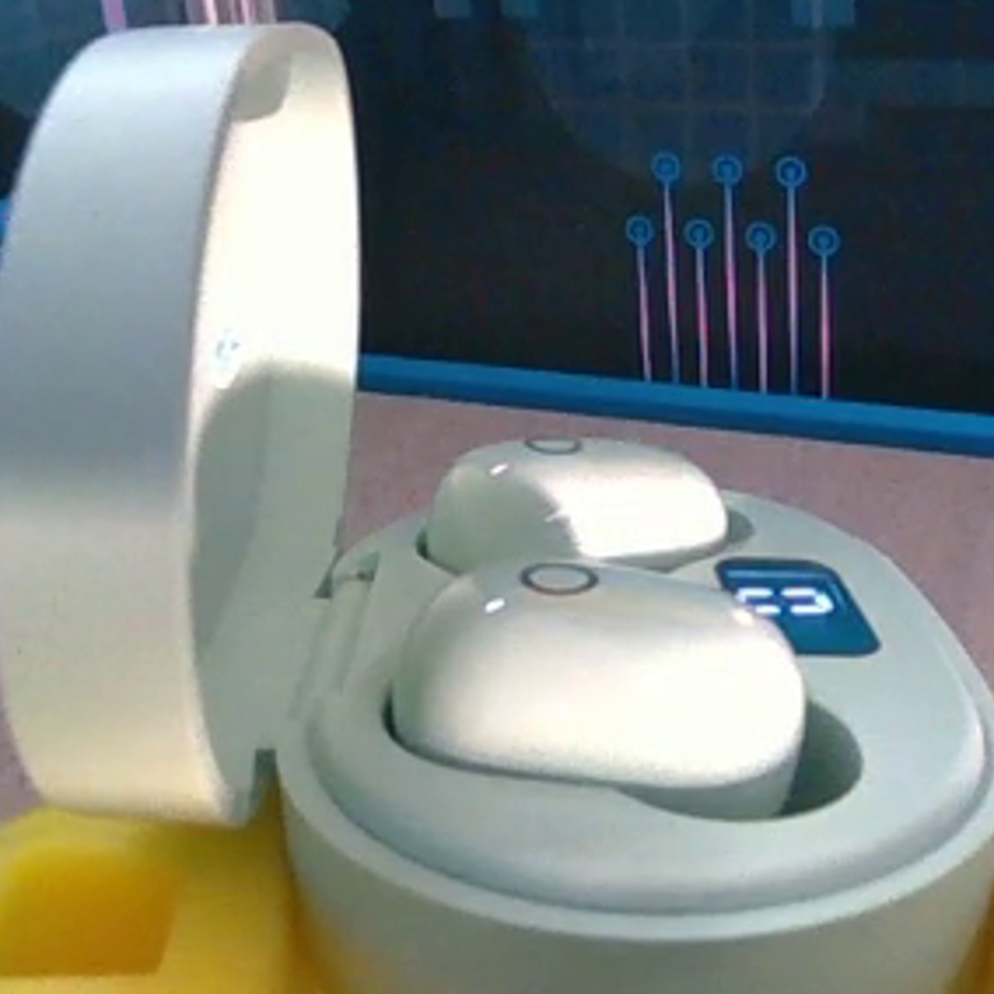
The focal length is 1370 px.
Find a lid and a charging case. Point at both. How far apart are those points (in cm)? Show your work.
Lid: pixel (180, 260), depth ≈ 5.3 cm
Charging case: pixel (568, 960), depth ≈ 5.6 cm
Gap across the image ≈ 3.2 cm
Depth gap = 5.6 − 5.3 = 0.3 cm
Total distance = √(gap across the image² + depth gap²) = √(3.2² + 0.3²) = 3.2 cm
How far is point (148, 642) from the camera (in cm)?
5.2
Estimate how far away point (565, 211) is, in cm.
81.5
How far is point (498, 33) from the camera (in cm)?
78.9
